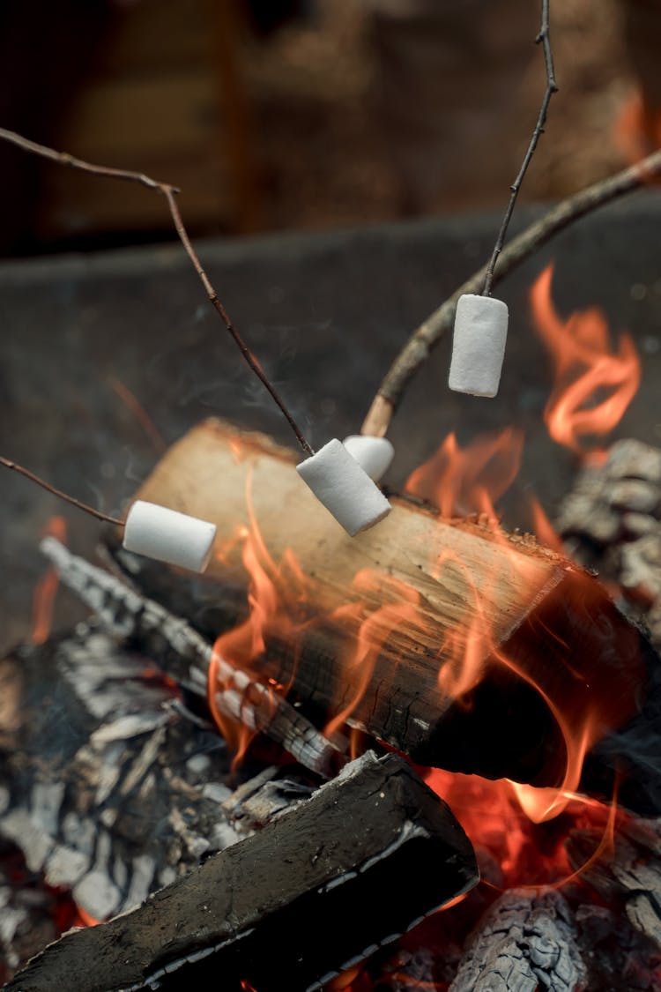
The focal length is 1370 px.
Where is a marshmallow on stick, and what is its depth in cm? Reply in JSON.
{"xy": [478, 346], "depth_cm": 56.2}
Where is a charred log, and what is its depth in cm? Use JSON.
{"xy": [419, 604], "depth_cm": 57.1}
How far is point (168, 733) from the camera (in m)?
0.649
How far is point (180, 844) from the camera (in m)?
0.602
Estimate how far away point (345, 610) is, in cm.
58.9
